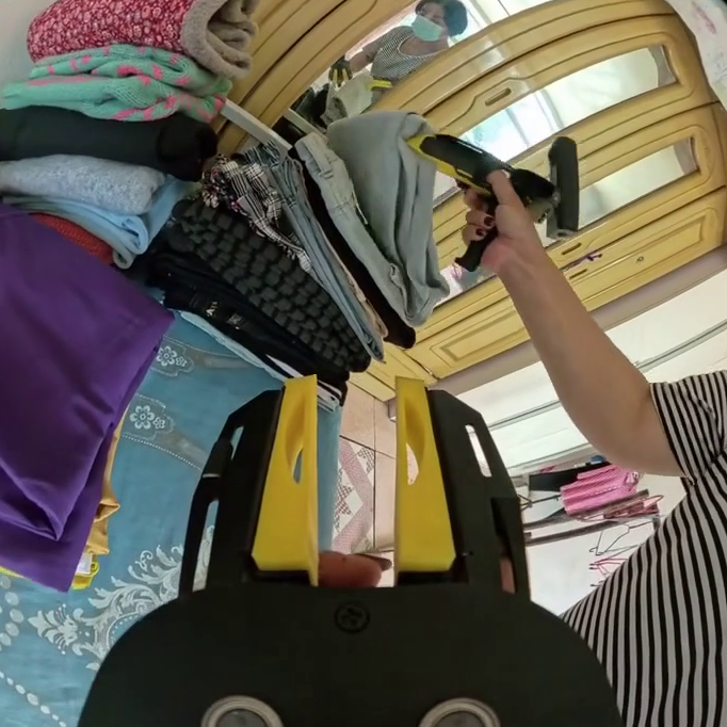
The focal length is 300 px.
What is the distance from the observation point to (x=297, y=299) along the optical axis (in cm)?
41.8

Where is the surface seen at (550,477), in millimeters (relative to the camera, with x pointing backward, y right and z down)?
(-2231, 1668, 961)

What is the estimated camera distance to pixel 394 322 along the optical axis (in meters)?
0.50

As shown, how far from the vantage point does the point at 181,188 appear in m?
0.41

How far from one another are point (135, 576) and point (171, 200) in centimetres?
55.0

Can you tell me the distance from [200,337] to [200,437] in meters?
0.17

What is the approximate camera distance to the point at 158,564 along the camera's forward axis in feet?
0.89

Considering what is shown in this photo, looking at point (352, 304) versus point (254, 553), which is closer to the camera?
point (254, 553)

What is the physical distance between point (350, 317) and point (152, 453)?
13.90 inches

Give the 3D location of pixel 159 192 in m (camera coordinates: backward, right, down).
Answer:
(-0.349, -0.301, -0.265)

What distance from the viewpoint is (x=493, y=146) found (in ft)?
2.20

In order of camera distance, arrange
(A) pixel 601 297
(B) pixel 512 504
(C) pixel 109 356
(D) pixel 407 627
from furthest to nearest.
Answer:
1. (A) pixel 601 297
2. (C) pixel 109 356
3. (B) pixel 512 504
4. (D) pixel 407 627

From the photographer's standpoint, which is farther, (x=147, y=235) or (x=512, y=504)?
(x=147, y=235)

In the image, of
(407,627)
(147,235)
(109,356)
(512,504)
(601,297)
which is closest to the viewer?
(407,627)

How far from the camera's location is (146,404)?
0.36m

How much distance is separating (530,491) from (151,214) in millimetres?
3025

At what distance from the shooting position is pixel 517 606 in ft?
0.14

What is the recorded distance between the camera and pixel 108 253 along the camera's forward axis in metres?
0.32

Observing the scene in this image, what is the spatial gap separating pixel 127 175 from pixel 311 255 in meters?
0.28

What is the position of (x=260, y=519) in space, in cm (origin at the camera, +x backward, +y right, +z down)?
(-6.5, -2.6, 3.8)

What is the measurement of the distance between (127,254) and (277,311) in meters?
0.24

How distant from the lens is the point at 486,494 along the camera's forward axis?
7.4 centimetres
